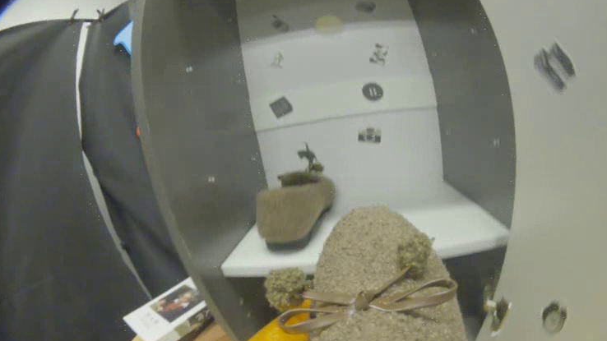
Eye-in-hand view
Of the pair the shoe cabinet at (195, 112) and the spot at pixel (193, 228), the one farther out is the shoe cabinet at (195, 112).
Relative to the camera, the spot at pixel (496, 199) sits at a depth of 27.0 centimetres.
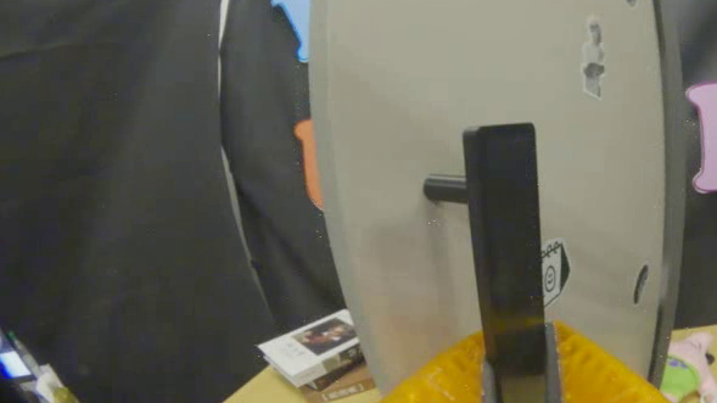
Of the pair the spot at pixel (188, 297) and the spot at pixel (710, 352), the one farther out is the spot at pixel (188, 297).
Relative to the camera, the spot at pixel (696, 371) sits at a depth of 44.5 centimetres.
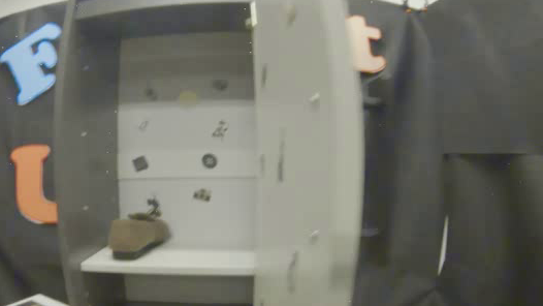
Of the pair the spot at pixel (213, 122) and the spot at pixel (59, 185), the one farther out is the spot at pixel (213, 122).
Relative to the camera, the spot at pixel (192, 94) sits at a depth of 82.1 centimetres.
